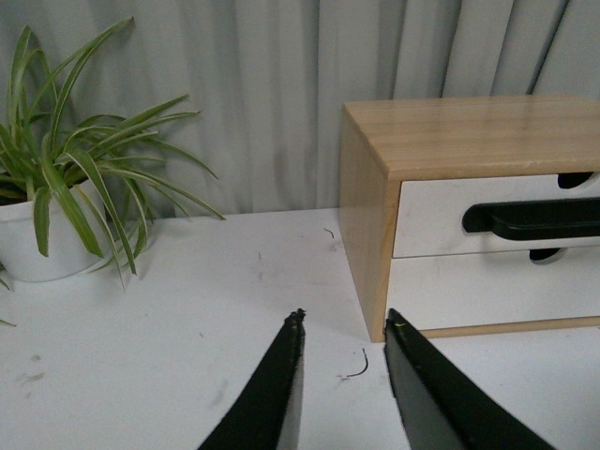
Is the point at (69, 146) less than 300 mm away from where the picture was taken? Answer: no
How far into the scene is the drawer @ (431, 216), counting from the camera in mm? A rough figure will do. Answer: 332 mm
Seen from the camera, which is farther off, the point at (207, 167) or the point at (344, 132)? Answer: the point at (207, 167)
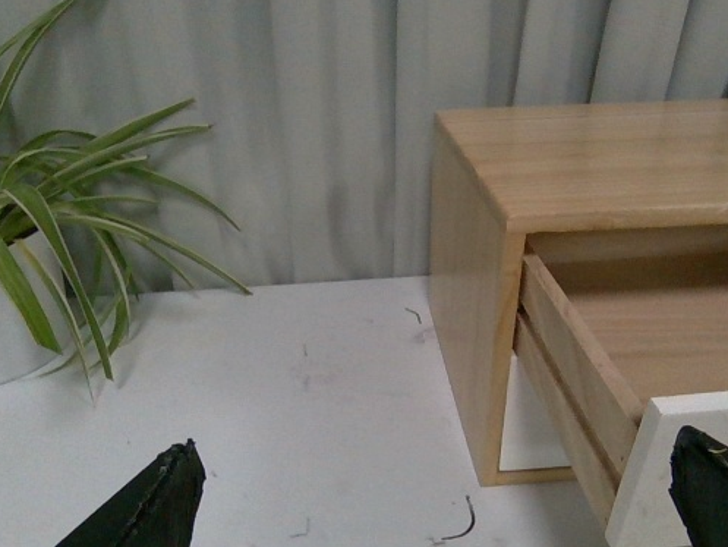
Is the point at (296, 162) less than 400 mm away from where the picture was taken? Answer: no
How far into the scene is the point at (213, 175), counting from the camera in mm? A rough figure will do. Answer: 606 mm
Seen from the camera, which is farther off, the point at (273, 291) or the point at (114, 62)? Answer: the point at (273, 291)
